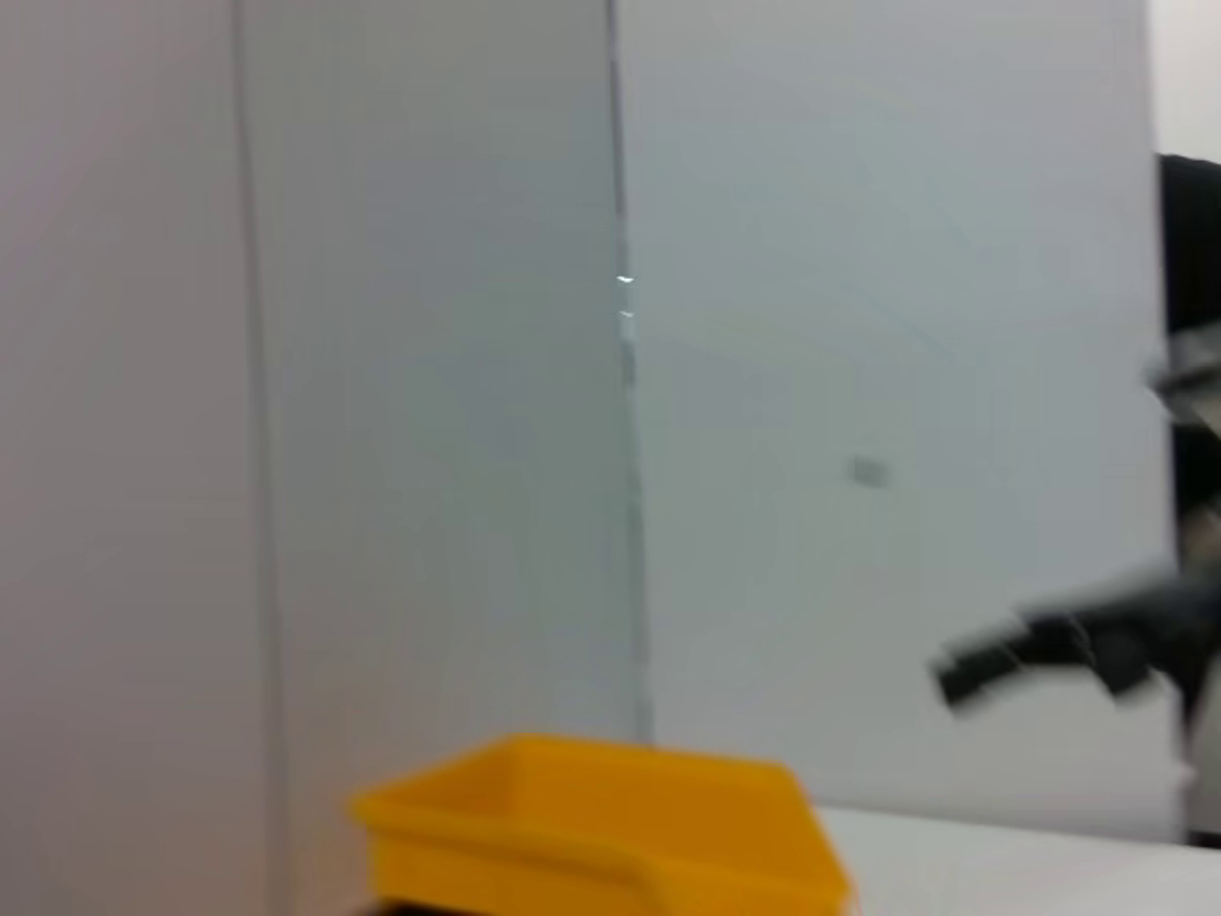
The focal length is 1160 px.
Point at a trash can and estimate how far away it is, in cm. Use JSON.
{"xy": [611, 819], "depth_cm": 65.5}
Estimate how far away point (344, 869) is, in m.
0.680
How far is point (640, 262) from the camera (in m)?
0.953
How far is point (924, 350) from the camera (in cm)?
85.4
